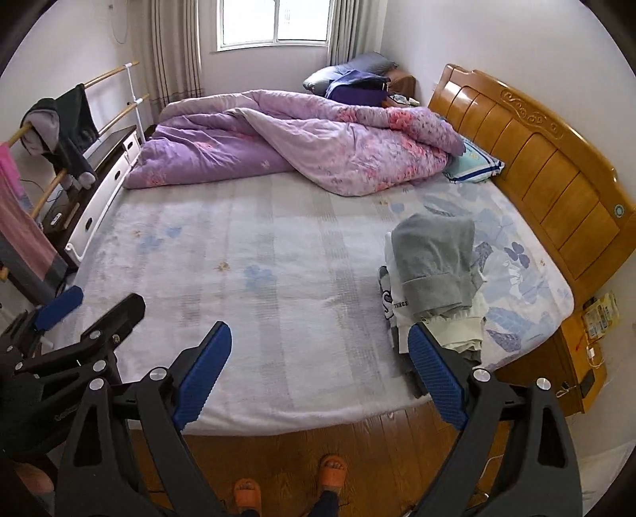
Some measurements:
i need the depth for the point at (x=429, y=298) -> About 18.2 inches from the camera.
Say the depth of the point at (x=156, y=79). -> Roughly 75.7 inches.
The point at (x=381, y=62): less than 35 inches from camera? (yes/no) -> no
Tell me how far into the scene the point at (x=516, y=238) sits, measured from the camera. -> Estimated at 33.8 inches.
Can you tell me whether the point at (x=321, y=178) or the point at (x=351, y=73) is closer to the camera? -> The point at (x=321, y=178) is nearer.
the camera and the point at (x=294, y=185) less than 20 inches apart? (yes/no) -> no
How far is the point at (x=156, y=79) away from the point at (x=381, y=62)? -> That's roughly 106.9 inches.
